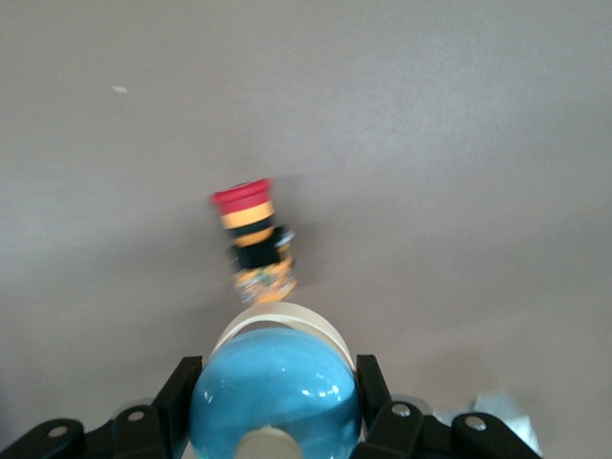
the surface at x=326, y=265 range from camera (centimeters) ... 27.3
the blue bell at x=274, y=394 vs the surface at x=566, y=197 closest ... blue bell at x=274, y=394
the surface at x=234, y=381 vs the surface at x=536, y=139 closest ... surface at x=234, y=381
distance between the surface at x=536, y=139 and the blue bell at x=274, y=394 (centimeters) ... 24.1
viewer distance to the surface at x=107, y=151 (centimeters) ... 26.7
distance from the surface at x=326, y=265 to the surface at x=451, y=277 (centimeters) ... 8.8
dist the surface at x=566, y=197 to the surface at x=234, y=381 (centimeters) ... 25.4
